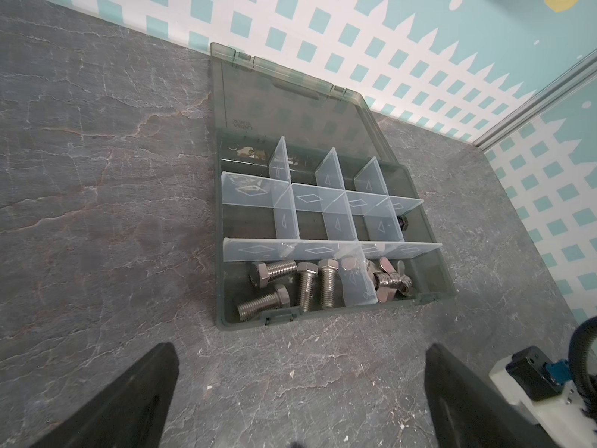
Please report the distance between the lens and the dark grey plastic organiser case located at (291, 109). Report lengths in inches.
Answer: 16.4 in
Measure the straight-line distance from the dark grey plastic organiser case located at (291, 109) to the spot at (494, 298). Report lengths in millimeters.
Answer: 461 mm
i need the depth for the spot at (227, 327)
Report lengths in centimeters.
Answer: 19.9 cm
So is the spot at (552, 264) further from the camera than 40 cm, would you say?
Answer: yes
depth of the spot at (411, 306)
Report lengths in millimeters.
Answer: 349 mm
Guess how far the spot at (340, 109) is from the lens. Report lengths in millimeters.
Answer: 479 mm
